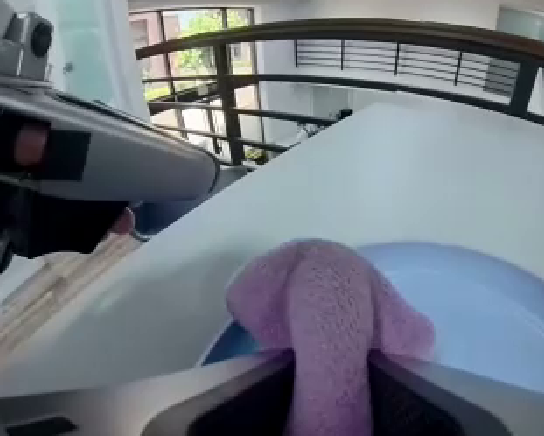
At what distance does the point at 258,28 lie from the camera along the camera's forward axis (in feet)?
3.54

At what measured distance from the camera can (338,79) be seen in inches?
38.64

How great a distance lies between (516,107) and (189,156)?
0.94 meters

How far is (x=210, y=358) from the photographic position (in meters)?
0.17

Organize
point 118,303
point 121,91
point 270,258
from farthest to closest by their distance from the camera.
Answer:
point 121,91
point 118,303
point 270,258

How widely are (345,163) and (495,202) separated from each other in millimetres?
208

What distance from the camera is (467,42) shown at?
589 mm

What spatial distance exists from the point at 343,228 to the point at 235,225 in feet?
0.36

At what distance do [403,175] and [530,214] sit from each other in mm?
174

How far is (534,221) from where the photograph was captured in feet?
0.71

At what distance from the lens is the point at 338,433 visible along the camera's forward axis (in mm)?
83

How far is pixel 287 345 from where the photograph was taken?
4.42 inches

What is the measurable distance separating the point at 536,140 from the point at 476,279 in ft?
1.85

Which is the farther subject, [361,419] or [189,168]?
[189,168]

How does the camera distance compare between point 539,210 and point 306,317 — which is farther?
point 539,210

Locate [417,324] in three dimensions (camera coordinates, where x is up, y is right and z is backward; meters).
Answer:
(-0.052, 0.068, -0.108)

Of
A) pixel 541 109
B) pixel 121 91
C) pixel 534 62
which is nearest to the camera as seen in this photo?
pixel 534 62

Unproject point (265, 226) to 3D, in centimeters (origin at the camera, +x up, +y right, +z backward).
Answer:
(-0.9, -0.7, -26.7)

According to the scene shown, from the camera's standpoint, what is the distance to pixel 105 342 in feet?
0.61

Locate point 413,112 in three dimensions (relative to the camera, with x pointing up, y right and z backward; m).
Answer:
(0.256, 0.325, -0.544)

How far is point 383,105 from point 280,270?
62.0 centimetres

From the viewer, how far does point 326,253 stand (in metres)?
0.11

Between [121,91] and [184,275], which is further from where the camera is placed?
[121,91]
